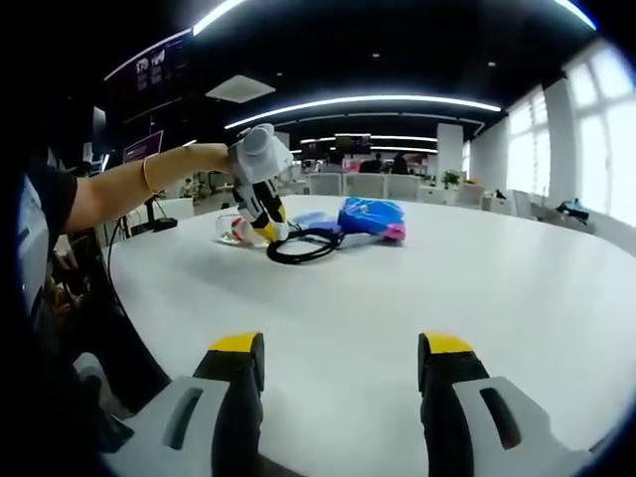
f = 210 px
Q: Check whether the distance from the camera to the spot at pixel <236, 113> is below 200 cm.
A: No.
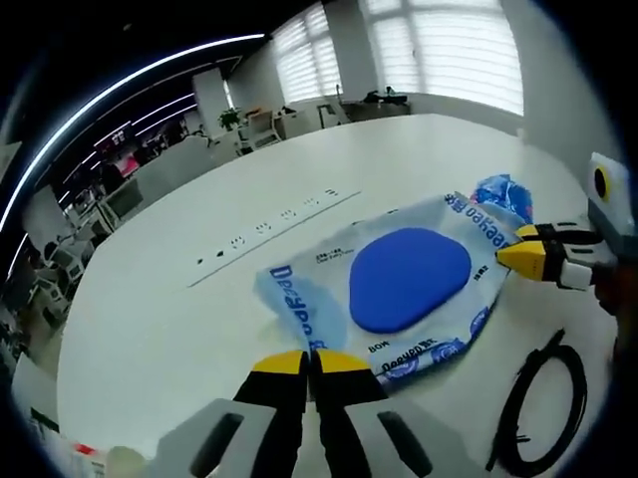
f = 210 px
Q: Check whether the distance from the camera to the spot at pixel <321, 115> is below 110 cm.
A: No.
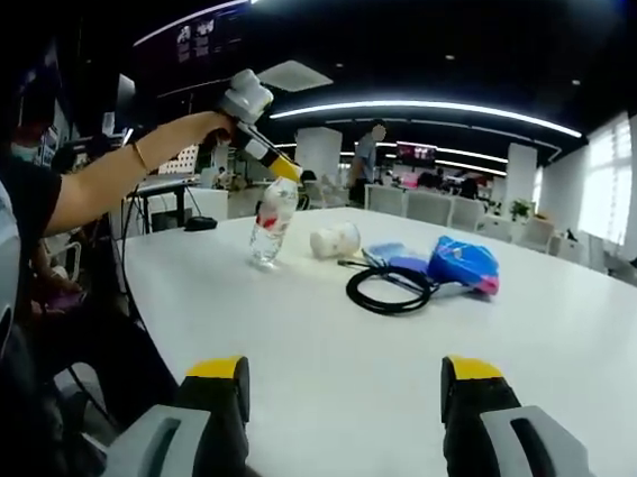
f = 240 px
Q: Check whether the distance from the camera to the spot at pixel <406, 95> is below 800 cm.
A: Yes.
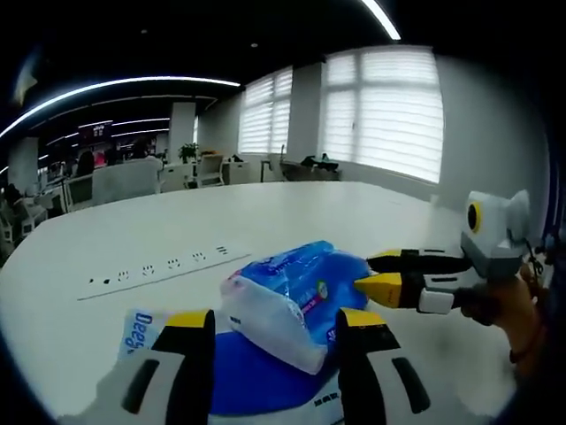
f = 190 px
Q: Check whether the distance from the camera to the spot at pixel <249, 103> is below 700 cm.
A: Yes.
